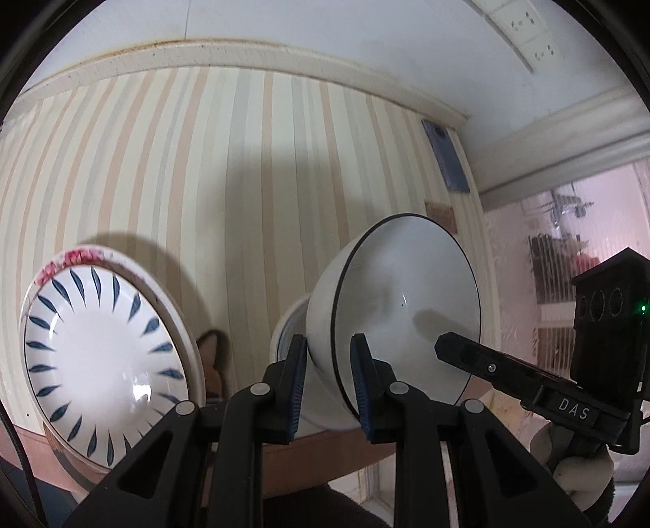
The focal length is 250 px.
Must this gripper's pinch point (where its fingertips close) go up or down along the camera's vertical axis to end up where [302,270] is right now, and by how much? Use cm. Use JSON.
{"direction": "up", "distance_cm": 4.0}

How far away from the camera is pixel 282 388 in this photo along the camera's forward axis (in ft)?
0.262

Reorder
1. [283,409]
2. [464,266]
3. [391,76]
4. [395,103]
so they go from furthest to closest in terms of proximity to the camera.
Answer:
[395,103], [391,76], [464,266], [283,409]

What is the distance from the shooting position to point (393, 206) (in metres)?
0.318

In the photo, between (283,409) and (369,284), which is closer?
(283,409)

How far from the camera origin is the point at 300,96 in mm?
282

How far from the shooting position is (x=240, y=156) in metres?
0.239

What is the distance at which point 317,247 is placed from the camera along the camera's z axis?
0.863 feet

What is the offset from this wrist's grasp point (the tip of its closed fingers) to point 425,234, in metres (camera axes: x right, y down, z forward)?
(0.060, -0.060, 0.013)

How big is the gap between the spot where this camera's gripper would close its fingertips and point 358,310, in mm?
36

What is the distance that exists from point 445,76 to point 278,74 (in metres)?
0.286

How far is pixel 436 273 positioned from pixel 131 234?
26.5cm

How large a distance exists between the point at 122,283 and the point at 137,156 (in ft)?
0.491

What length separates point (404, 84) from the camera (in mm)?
326

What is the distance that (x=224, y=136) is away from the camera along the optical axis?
233 mm

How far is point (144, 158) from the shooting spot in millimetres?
192

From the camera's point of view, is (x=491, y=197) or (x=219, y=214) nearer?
(x=219, y=214)

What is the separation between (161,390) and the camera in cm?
15.5

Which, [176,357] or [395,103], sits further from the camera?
[395,103]

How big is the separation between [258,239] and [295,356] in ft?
0.541

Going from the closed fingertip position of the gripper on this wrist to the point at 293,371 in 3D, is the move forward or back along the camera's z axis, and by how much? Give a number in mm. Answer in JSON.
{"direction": "back", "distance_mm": 41}

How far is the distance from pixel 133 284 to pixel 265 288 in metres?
0.124

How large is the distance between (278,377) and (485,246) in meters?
0.474

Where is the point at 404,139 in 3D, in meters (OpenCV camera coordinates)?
(0.129, -0.227, 0.356)

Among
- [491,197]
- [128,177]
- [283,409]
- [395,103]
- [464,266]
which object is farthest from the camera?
[491,197]

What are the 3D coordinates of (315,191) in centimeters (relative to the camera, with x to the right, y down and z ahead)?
(-1.4, -9.5, 27.1)

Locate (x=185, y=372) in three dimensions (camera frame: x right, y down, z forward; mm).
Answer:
(-110, 75, 161)
